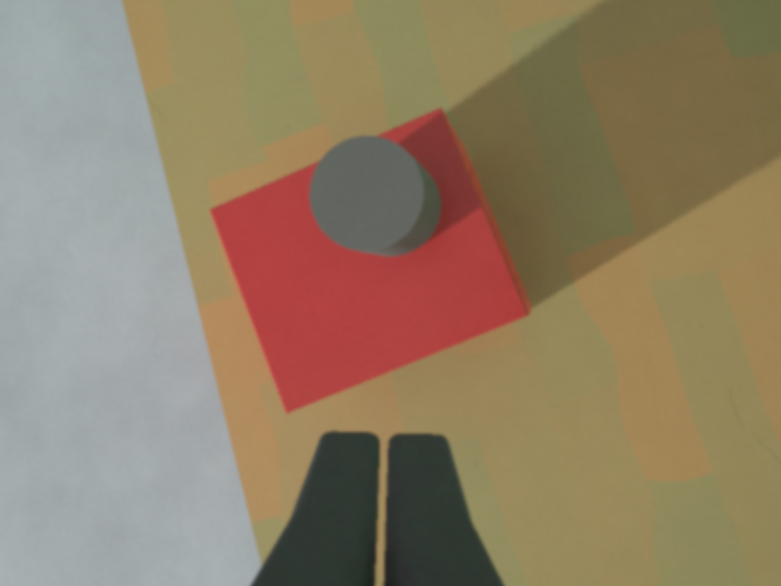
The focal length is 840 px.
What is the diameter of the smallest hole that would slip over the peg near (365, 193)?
about 1 inch
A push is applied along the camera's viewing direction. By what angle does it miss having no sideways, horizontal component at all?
about 10°
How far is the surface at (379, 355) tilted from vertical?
about 90°
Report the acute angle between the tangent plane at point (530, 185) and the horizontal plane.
about 0°
